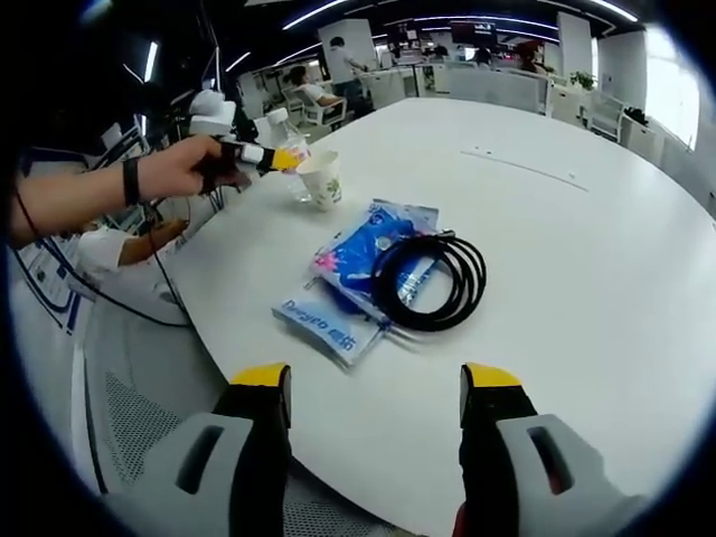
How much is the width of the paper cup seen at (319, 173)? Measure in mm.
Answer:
52
